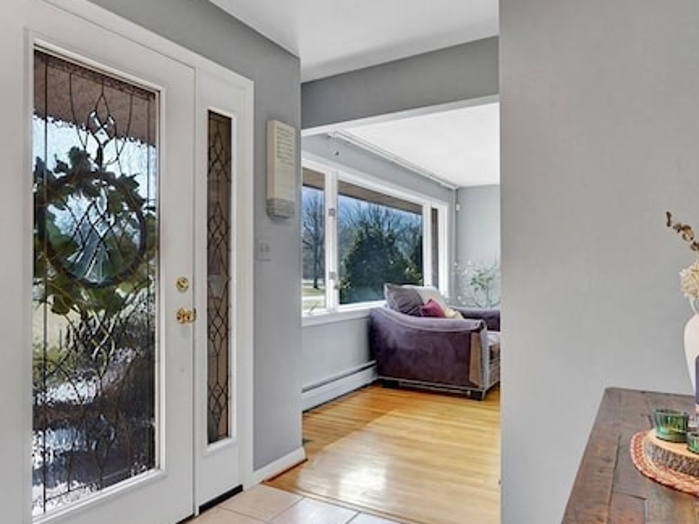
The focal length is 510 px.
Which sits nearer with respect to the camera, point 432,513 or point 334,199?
point 432,513

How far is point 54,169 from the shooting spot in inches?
68.8

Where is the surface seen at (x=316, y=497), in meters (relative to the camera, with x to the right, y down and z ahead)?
(-0.17, 1.19, 2.51)

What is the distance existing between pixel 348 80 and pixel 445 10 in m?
0.93

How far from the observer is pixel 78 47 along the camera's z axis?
5.95 ft

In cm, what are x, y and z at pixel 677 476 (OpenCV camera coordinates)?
(58, 38, 92)

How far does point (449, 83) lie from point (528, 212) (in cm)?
129

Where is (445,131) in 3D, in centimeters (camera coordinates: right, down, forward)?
(86, -118, 476)

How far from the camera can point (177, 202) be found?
2.19 m

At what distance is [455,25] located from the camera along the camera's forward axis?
9.16ft

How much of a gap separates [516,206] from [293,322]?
1467 millimetres

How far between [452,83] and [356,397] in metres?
2.80

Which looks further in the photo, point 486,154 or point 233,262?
point 486,154

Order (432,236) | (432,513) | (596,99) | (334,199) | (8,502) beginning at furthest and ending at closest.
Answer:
(432,236) > (334,199) > (432,513) > (596,99) > (8,502)

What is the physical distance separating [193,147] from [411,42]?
1.47 metres

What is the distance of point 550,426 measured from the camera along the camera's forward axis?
2036 millimetres

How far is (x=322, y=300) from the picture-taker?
4728mm

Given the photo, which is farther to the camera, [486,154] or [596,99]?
[486,154]

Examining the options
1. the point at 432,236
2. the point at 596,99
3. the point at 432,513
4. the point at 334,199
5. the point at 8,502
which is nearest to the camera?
the point at 8,502

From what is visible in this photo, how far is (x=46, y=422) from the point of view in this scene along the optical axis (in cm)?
170

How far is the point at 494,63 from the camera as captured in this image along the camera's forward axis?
2942 millimetres

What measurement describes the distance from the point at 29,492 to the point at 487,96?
9.39 feet

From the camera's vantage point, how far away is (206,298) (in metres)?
2.37
